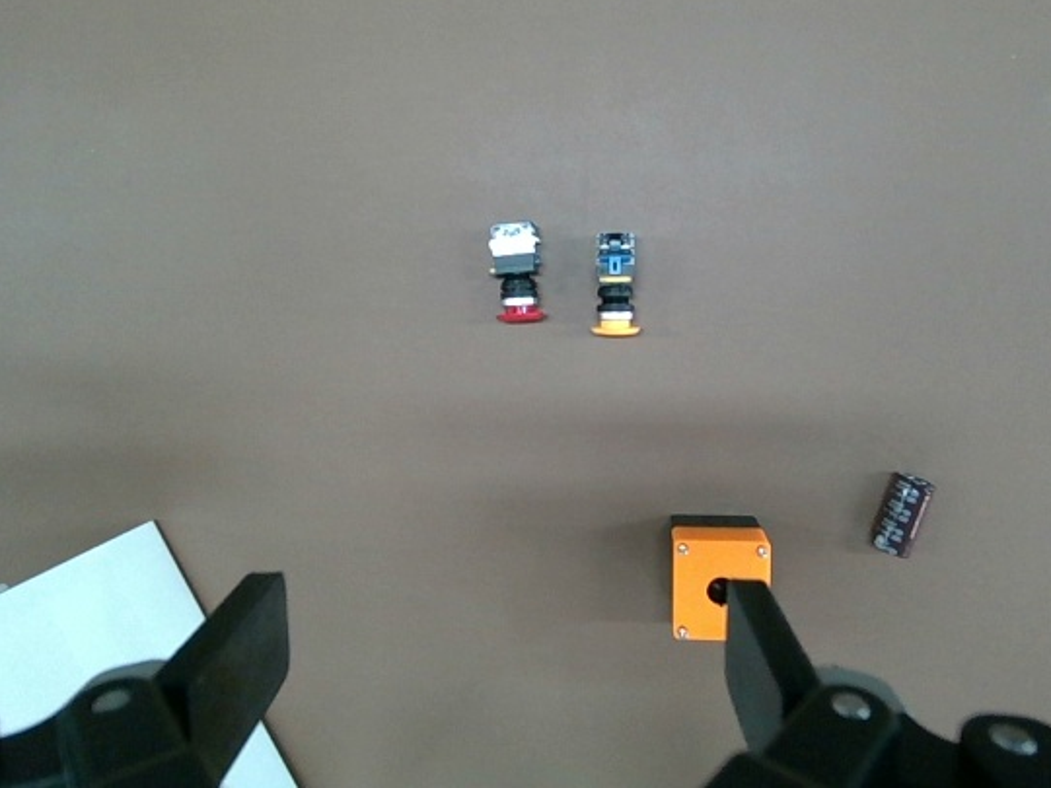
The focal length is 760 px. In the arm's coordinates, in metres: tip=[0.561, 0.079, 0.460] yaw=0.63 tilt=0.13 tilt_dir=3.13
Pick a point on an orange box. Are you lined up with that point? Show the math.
Orange box: at (717, 549)
Where the gripper would land: (605, 374)
Gap right in the image ~ 0.085 m
Gap up in the image ~ -0.126 m
Image right, in the arm's axes = (cos(yaw), sin(yaw)) = (cos(0.63), sin(0.63)) = (0.808, 0.589)
Image up, in the arm's axes = (-sin(yaw), cos(yaw)) = (-0.589, 0.808)
Move = gap right * image right + gap up * image up = 0.085 * (0.808, 0.589) + (-0.126) * (-0.589, 0.808) = (0.143, -0.052) m
Target = tip + move = (0.561, 0.079) + (0.143, -0.052) = (0.704, 0.027) m
Length of the move = sqrt(0.143**2 + (-0.052)**2) = 0.152 m
Lined up (within 0.02 m)? 0.152 >= 0.02, so no
